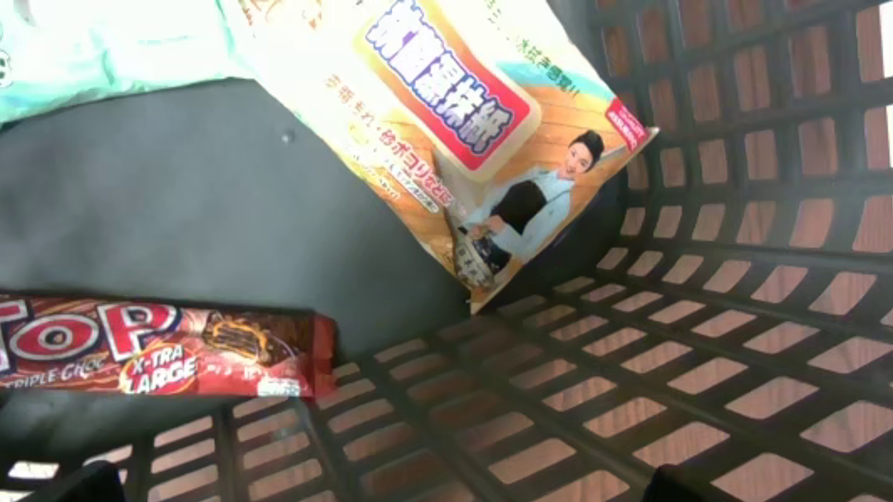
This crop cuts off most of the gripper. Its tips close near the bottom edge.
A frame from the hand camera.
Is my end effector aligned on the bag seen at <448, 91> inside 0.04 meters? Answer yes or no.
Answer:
No
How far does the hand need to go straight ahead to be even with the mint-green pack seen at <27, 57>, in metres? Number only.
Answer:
0.159
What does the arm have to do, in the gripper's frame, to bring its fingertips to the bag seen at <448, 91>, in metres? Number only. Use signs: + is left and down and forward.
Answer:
[-0.033, -0.049, 0.203]
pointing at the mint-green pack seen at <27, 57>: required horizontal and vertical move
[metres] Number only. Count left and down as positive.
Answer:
[0.137, -0.065]
